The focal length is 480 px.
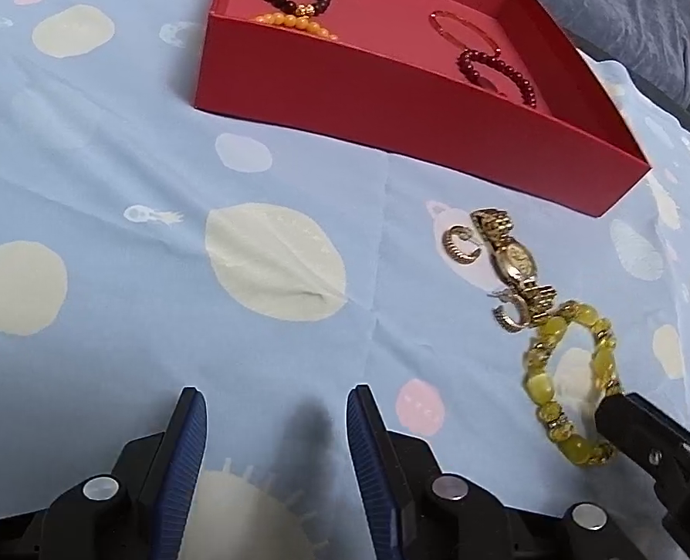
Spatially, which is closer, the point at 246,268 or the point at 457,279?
the point at 246,268

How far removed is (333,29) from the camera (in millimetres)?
264

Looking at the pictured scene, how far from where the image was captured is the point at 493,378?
0.17 meters

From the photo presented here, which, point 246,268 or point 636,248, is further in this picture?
point 636,248

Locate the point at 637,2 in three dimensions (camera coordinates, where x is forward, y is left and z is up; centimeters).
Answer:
(96.9, -85.3, 74.9)

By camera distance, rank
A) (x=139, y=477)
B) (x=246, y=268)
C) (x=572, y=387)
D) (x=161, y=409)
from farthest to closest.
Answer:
(x=572, y=387), (x=246, y=268), (x=161, y=409), (x=139, y=477)

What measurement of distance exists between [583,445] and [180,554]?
0.514ft

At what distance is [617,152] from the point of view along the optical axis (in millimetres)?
214

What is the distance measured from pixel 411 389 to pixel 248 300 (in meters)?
0.06

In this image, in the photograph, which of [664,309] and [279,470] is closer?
[279,470]

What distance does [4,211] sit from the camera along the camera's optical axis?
5.22 inches

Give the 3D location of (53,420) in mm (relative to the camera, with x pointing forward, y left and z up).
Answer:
(110, 80, -40)

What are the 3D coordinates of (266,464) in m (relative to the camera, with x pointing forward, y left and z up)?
(0.129, 0.021, -0.054)

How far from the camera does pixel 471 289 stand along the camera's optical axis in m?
0.19

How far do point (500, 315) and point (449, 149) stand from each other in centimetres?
8.0

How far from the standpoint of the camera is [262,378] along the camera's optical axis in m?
0.14

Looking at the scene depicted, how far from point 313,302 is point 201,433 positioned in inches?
2.47

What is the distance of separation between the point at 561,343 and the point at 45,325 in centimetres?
20.3

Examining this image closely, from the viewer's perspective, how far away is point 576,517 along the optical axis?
0.237ft

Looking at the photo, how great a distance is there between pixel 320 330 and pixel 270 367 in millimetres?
22

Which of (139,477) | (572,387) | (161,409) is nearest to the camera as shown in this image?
(139,477)

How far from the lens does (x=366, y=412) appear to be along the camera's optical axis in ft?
0.36

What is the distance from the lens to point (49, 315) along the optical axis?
124mm
